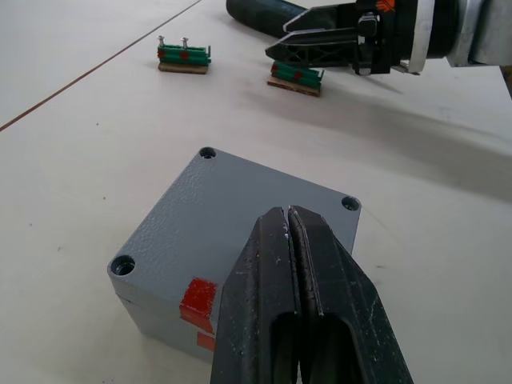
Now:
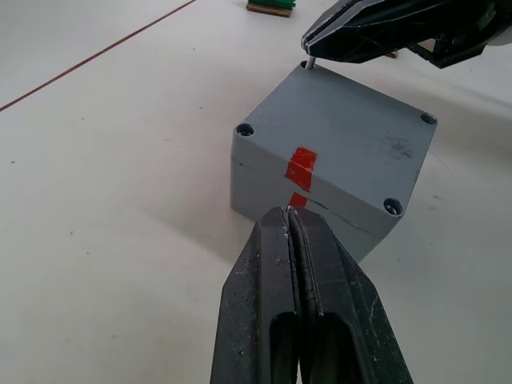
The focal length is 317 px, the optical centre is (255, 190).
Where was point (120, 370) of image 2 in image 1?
out of view
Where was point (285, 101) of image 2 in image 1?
[178, 209]
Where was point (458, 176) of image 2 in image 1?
[400, 236]
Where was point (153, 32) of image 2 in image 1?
[47, 109]
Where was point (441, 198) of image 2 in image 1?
[384, 268]
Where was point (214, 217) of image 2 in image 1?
[117, 352]
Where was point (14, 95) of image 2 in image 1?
out of view
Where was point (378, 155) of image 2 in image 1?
hidden
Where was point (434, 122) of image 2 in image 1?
[358, 206]
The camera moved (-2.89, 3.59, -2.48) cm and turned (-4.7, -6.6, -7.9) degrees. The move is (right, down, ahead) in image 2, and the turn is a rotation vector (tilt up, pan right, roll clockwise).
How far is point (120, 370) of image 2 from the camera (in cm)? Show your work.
Match in image 1: out of view, so can't triangulate
Depth by eye ≈ 12.1 cm
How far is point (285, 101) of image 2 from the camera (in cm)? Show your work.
Match in image 1: (178, 209)
Lens distortion: small
Corrected for the turn = (178, 209) rotated by (4.7, 6.6, 7.9) degrees = (216, 175)
Disparity in y = 175 − 101 = 74 px
Pixels from centre = 175 − 190 = -15 px
Depth = (focal length × move down − pixels from centre × move ahead) ÷ disparity = (317 × 3.59 − (-15) × (-2.48)) ÷ 74 = (1138.03 − 37.2) ÷ 74 = 1100.83 ÷ 74 = 14.9 cm
